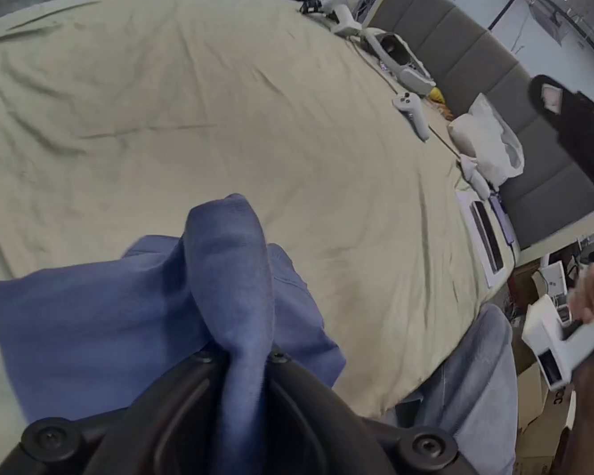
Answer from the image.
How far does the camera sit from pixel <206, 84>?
282 millimeters or so.

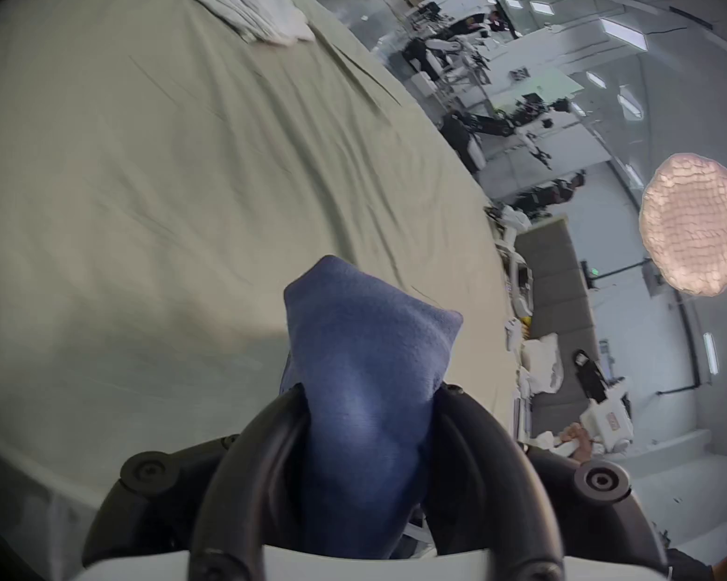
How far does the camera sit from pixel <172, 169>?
193 millimeters or so.

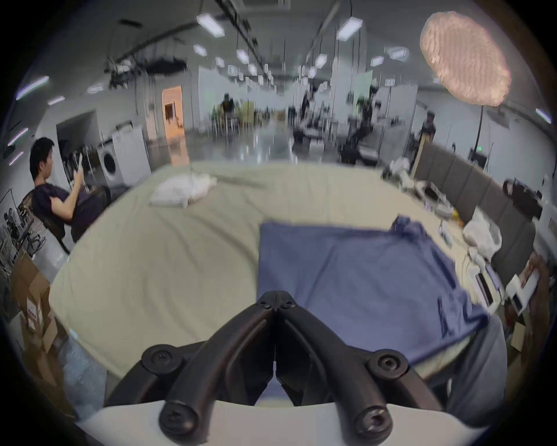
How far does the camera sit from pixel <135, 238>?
398 millimeters or so.

